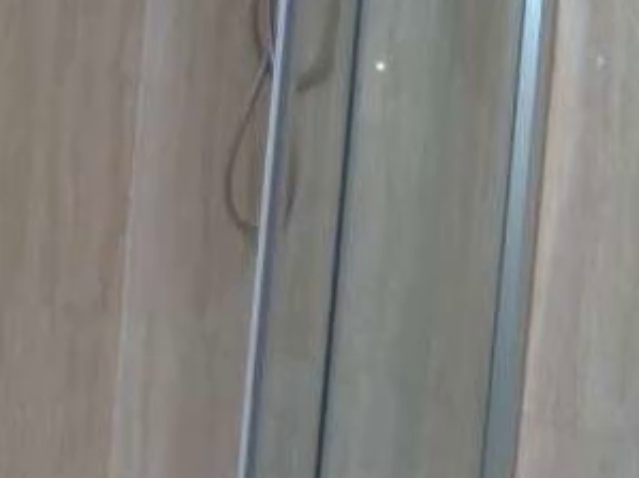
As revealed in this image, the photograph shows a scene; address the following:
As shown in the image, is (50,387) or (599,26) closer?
(599,26)

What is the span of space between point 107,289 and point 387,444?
2.204ft

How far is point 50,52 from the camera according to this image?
4.188 feet

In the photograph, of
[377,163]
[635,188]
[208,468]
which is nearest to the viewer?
[635,188]

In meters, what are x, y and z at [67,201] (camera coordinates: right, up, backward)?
(-0.490, 0.056, -1.320)

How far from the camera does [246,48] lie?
1.250 m

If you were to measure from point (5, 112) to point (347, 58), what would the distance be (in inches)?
24.42

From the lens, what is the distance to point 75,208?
1.338 meters

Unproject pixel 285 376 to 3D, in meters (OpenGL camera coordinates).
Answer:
(-0.056, -0.167, -1.128)

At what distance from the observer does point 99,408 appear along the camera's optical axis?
1.394 m

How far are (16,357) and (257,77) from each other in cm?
59.4

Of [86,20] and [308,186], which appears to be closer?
[308,186]

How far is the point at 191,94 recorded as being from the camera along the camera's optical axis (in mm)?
1327

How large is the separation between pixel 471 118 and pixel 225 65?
49.3 centimetres

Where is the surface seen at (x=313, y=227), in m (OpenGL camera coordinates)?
(-0.012, 0.014, -1.123)

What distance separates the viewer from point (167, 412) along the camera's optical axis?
51.00 inches

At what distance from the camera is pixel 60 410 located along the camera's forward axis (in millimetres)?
1326

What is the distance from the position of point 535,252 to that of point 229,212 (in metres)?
0.546

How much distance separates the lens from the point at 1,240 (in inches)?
47.94

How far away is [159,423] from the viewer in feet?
4.282

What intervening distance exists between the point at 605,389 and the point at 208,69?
797 millimetres

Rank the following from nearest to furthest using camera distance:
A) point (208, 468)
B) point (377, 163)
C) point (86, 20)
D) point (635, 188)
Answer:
point (635, 188)
point (377, 163)
point (208, 468)
point (86, 20)

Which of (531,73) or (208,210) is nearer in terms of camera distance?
(531,73)
